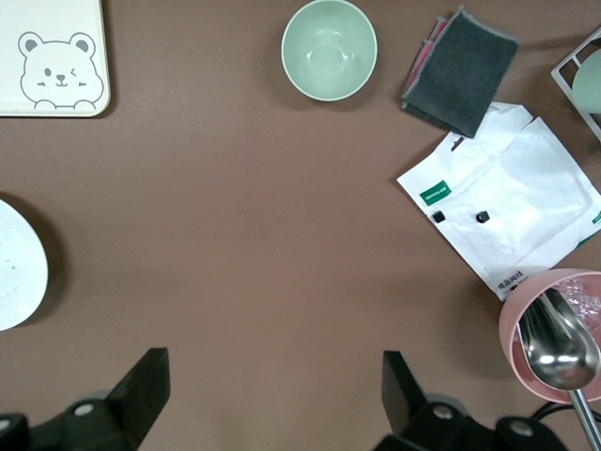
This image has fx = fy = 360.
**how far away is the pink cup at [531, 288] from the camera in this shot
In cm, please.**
approximately 51.6 centimeters

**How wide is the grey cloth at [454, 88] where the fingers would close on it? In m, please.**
approximately 0.105 meters

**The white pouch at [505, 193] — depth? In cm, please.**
approximately 53.1 centimeters

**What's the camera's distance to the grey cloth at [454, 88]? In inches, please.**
approximately 19.4 inches

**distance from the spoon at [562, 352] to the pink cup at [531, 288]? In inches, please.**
approximately 3.9 inches

